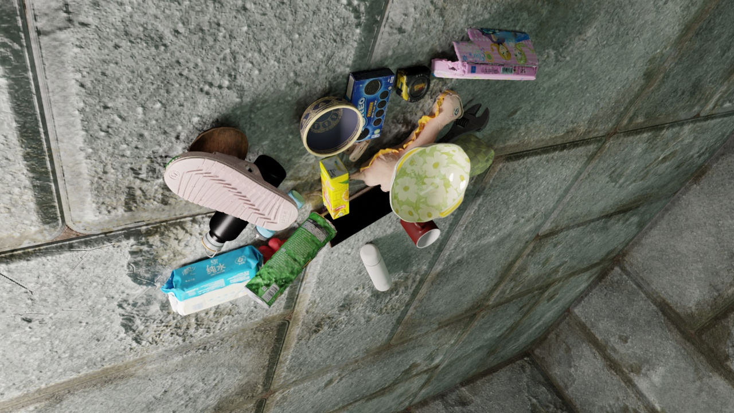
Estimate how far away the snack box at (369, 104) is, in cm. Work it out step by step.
Edges: (372, 69), (360, 142)
Actual size across the line of sight ≈ 13.6 cm
Size in pixels = √((372 - 360)² + (142 - 69)²) = 74 px
Focal length ≈ 530 px
Depth = focal length · actual size / size in pixels = 530 · 13.6 / 74 = 97.4 cm
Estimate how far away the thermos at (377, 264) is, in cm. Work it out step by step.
Edges: (365, 244), (386, 290)
Actual size across the line of sight ≈ 14.1 cm
Size in pixels = √((386 - 365)² + (290 - 244)²) = 51 px
Depth = focal length · actual size / size in pixels = 530 · 14.1 / 51 = 146.5 cm
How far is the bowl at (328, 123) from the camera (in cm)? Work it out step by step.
Edges: (299, 125), (363, 125)
Actual size across the line of sight ≈ 11.3 cm
Size in pixels = 363 - 299 = 64 px
Depth = focal length · actual size / size in pixels = 530 · 11.3 / 64 = 93.6 cm
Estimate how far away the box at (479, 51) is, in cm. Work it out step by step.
Edges: (431, 60), (538, 63)
Actual size across the line of sight ≈ 20.6 cm
Size in pixels = √((538 - 431)² + (63 - 60)²) = 107 px
Depth = focal length · actual size / size in pixels = 530 · 20.6 / 107 = 102.0 cm
